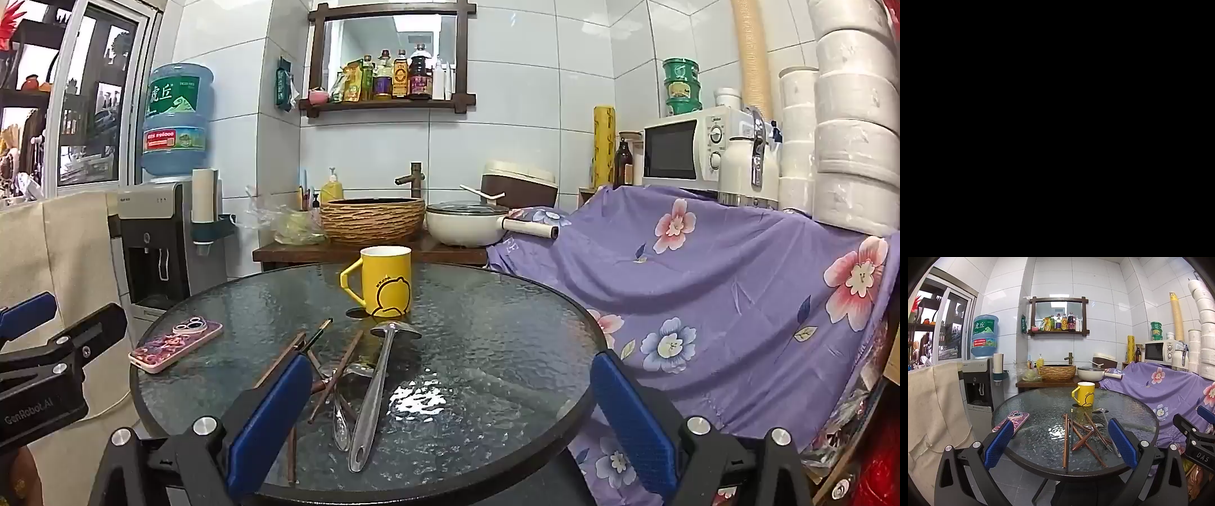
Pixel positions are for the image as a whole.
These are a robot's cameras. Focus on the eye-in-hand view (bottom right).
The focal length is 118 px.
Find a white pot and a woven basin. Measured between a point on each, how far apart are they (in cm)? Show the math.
White pot: pixel (1090, 373), depth ≈ 106.4 cm
Woven basin: pixel (1057, 371), depth ≈ 107.4 cm
Gap in the image plane ≈ 30.7 cm
Depth gap = 107.4 − 106.4 = 1.0 cm
Straight-line distance = √(gap in the image plane² + depth gap²) = √(30.7² + 1.0²) = 30.7 cm
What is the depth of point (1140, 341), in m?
1.233
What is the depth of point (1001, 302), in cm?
91.6
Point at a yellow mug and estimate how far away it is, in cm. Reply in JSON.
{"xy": [1084, 394], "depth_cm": 54.2}
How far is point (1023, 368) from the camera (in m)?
1.108
